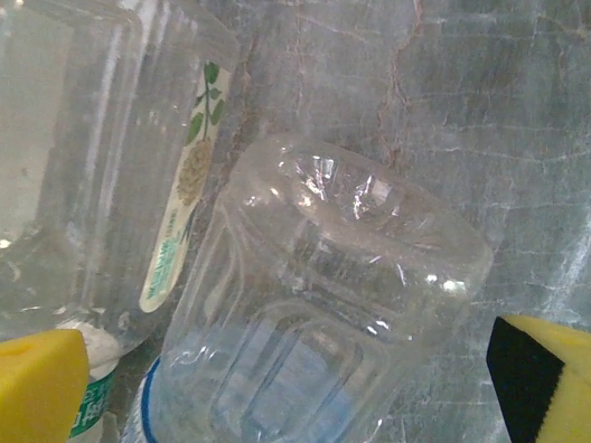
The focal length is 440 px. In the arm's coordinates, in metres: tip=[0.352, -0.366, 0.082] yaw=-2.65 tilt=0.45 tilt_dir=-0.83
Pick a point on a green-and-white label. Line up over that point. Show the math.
Green-and-white label: pixel (191, 175)
Spot straight below the gripper: (309, 269)
Error right in the image ≈ -0.031 m
Error up in the image ≈ 0.035 m
Image right, in the arm's axes = (cos(yaw), sin(yaw)) = (cos(-2.65), sin(-2.65)) = (-0.882, -0.472)
Image up, in the arm's axes = (-sin(yaw), cos(yaw)) = (0.472, -0.882)
Move = error right · image right + error up · image up = -0.031 · (-0.882, -0.472) + 0.035 · (0.472, -0.882) = (0.044, -0.016) m
New position = tip + move = (0.352, -0.366) + (0.044, -0.016) = (0.396, -0.382) m
Length of the move = √(0.044² + (-0.016)²) = 0.047 m
Lined up to begin with (within 0.02 m)? 0.047 ≥ 0.02, so no
